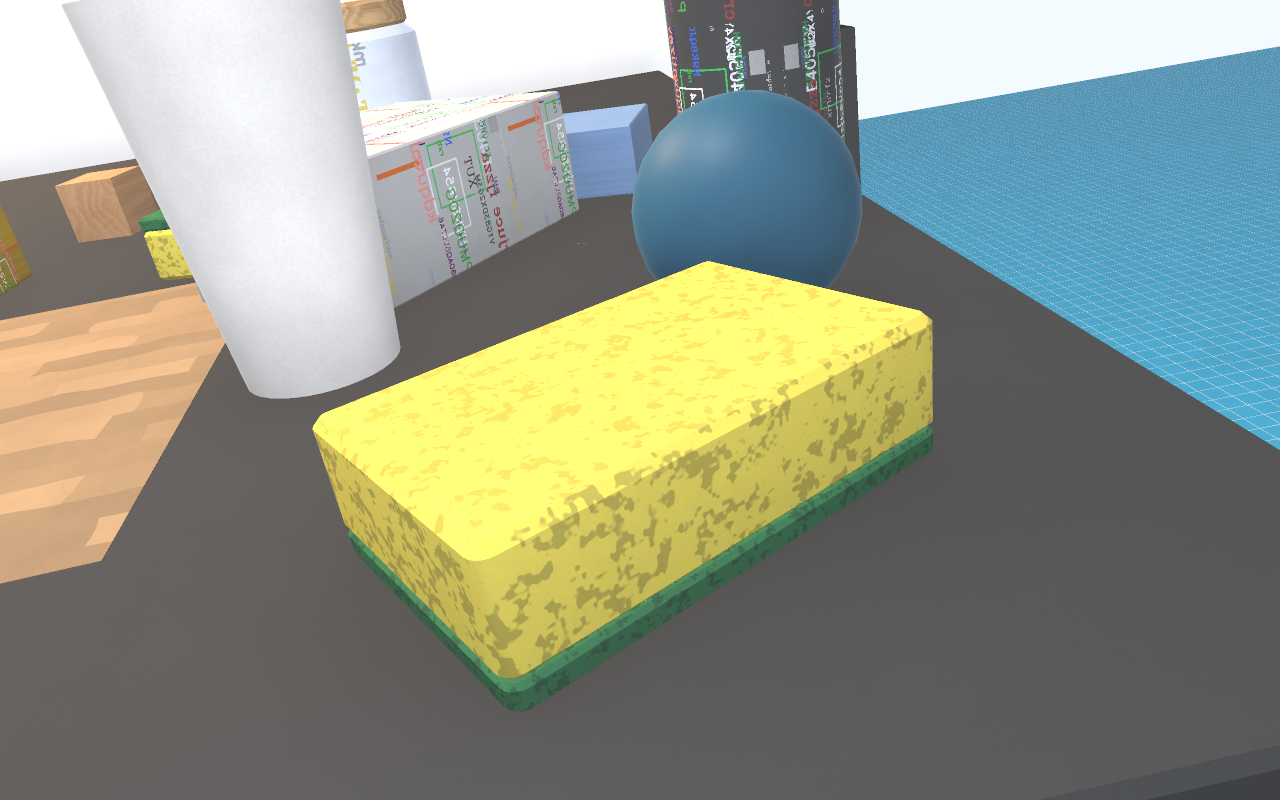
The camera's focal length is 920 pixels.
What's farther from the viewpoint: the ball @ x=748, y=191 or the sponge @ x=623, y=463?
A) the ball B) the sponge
A

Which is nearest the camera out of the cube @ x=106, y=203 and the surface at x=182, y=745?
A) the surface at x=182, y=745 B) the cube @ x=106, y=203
A

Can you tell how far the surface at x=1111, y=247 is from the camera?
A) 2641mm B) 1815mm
A

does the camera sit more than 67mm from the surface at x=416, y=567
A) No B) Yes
B

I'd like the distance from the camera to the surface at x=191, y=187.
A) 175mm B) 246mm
B

